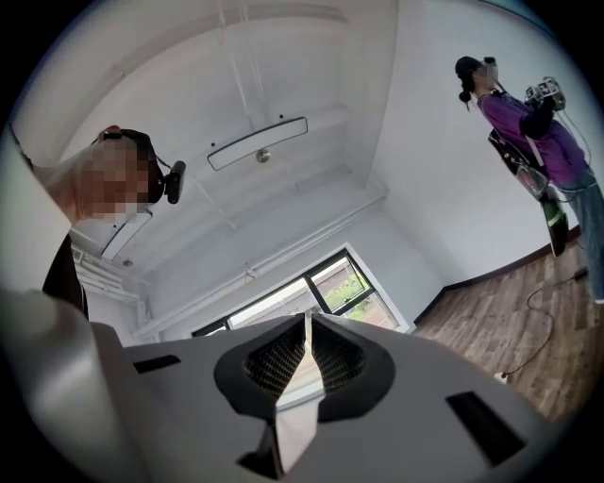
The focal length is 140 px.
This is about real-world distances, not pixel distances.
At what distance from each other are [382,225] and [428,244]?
0.82 metres

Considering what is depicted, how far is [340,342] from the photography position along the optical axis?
71 millimetres

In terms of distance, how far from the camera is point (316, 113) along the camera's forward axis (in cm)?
168.6

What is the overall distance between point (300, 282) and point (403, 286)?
64.14 inches

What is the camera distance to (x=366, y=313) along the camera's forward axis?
2.08m

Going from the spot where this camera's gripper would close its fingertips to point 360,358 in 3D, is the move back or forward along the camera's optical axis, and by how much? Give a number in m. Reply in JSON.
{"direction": "back", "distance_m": 0.051}

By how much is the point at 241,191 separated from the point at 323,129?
5.600 feet

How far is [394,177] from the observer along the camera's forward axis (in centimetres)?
187.5

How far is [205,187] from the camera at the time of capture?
5.786ft

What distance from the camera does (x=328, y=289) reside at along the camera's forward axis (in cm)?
233.1

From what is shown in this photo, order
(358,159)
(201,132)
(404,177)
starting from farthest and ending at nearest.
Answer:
(358,159) > (404,177) > (201,132)

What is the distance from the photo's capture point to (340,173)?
2809mm

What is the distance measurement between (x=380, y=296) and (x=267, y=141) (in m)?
2.67

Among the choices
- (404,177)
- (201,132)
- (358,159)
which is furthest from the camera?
(358,159)

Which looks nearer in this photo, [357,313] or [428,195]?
[428,195]

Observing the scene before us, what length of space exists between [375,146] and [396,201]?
37.99 inches

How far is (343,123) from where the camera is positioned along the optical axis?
199.1 centimetres

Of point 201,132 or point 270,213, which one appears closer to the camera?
point 201,132

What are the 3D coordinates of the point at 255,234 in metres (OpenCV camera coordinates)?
(-0.830, -0.173, 2.322)

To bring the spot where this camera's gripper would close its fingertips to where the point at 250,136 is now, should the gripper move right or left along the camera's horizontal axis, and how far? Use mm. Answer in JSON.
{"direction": "left", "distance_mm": 533}

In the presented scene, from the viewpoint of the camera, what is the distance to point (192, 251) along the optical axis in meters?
2.29

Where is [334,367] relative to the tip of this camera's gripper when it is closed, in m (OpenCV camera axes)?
(0.026, 0.027, -0.032)

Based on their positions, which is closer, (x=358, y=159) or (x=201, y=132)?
(x=201, y=132)

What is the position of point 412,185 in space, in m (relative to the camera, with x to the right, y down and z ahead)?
(1.541, -0.845, 1.651)

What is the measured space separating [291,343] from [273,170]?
2.49 m

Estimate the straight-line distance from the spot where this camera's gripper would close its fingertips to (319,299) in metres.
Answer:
2.20

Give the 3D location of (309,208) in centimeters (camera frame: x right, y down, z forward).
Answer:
(8.1, -62.7, 245.0)
